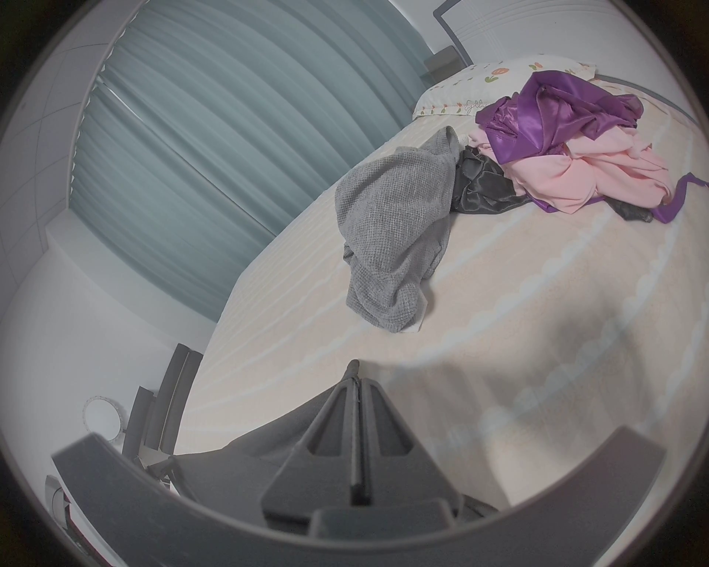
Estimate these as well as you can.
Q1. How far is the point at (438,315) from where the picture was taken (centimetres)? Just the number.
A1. 18.3

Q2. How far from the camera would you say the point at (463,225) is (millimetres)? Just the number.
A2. 222

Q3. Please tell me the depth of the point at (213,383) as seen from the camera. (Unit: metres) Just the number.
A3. 0.497

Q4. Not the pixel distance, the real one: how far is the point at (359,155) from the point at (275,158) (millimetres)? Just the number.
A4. 552

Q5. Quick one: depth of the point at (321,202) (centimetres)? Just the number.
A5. 84.7

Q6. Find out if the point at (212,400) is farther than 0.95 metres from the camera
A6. no

